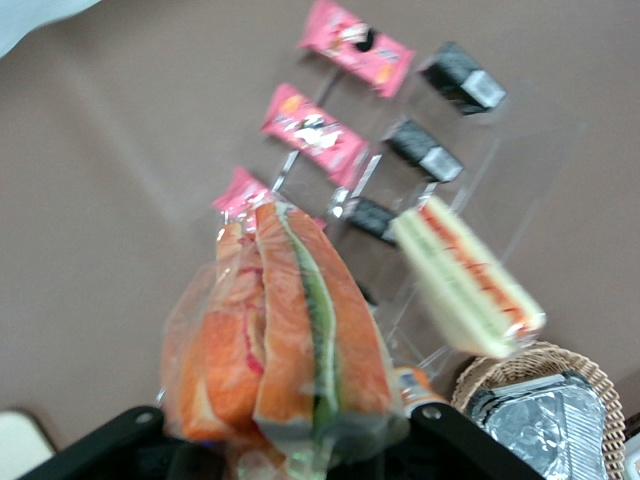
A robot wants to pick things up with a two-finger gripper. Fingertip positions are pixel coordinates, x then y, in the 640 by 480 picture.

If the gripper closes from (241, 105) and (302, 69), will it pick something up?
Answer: No

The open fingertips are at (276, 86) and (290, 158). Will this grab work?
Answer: Yes

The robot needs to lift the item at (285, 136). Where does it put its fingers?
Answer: [[298, 162], [332, 113]]

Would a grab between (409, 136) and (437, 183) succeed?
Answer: No

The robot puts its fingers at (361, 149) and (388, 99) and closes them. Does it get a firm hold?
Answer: No

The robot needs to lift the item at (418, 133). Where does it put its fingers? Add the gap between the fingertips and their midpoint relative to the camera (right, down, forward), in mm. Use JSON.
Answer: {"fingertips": [[392, 119], [445, 185]], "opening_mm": 87, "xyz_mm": [96, -89, 391]}

